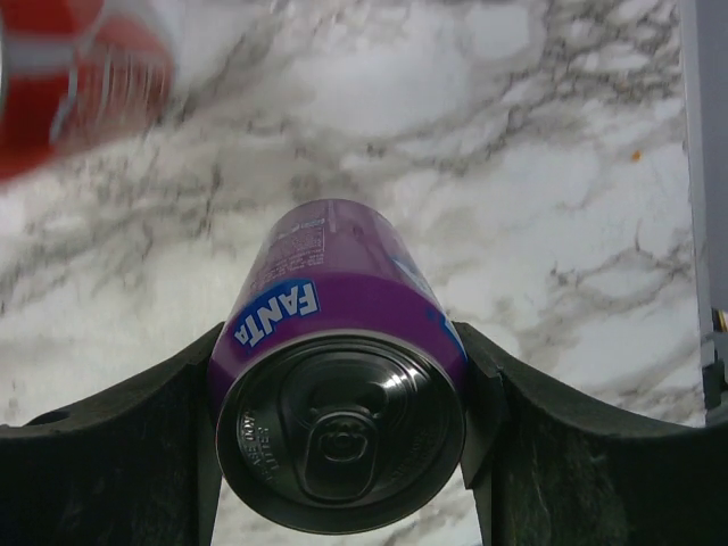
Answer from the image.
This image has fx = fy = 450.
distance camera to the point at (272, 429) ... 99 millimetres
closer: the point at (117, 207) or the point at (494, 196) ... the point at (117, 207)
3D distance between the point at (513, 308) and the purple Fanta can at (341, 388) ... 188 millimetres
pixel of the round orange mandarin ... not visible
